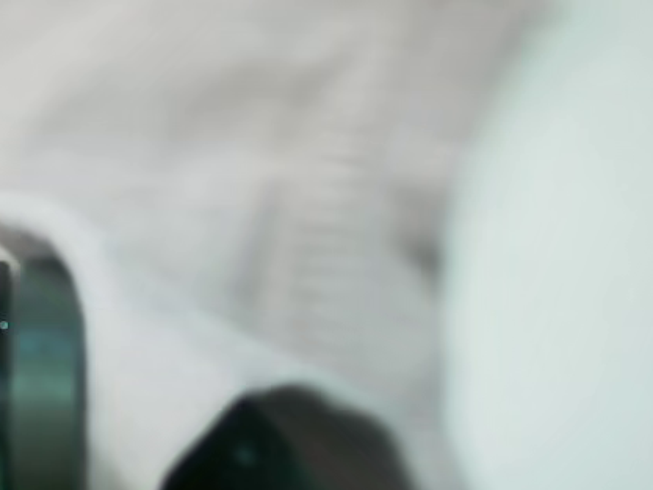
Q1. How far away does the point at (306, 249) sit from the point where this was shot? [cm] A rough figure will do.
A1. ~17 centimetres

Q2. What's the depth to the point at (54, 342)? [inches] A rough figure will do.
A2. ~4 inches

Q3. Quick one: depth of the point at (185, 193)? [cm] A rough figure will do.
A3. ~17 centimetres

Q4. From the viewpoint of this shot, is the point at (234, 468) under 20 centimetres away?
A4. Yes

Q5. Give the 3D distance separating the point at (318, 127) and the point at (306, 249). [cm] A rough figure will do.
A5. ~3 centimetres

